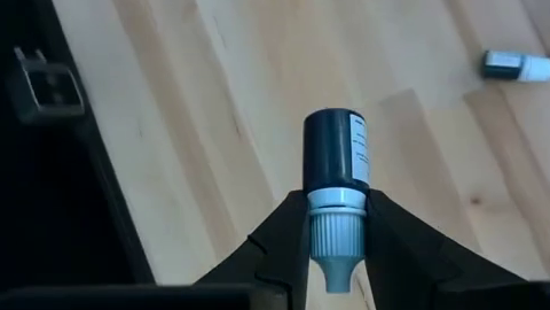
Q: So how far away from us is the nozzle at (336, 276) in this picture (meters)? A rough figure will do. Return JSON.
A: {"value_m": 0.09}
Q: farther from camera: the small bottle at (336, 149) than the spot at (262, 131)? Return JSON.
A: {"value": false}
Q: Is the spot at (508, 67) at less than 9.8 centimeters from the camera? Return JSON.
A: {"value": false}
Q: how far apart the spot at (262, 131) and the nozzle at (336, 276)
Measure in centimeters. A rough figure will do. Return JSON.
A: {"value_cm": 22}
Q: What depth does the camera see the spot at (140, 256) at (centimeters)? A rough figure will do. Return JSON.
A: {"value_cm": 36}
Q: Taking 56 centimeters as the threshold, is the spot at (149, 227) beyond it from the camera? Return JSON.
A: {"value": false}
